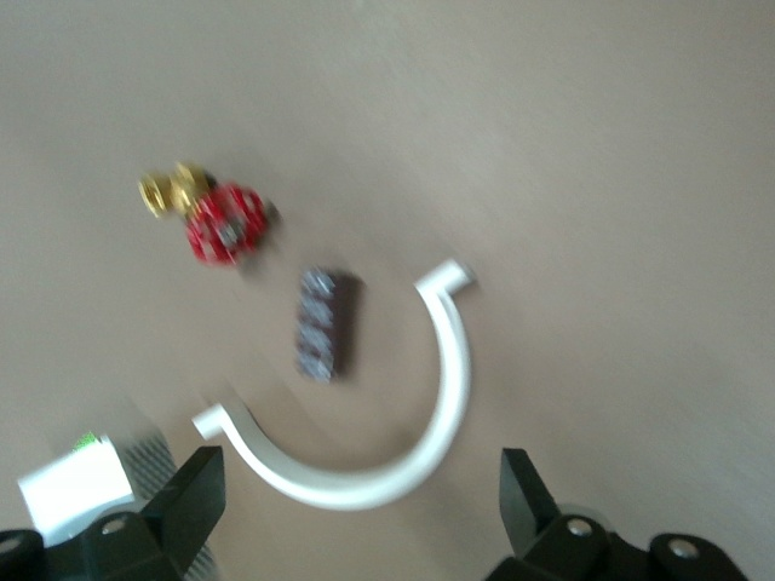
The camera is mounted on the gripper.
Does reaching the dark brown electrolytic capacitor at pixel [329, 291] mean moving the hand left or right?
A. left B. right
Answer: A
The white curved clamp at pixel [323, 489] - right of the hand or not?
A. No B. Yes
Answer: A
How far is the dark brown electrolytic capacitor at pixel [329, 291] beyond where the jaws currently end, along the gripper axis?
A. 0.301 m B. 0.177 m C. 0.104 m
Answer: C
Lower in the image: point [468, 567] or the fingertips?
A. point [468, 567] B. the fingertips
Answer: A
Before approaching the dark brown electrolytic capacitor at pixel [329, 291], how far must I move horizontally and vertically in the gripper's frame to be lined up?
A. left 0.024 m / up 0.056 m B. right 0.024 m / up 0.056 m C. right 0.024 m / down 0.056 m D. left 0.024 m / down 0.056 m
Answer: A
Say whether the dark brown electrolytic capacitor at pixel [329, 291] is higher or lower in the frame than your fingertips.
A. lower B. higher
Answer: B
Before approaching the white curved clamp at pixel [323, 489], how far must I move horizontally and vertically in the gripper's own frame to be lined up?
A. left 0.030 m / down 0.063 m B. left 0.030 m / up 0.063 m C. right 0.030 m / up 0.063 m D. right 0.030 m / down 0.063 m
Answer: A
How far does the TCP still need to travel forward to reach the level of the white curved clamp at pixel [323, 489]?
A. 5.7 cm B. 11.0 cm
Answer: B
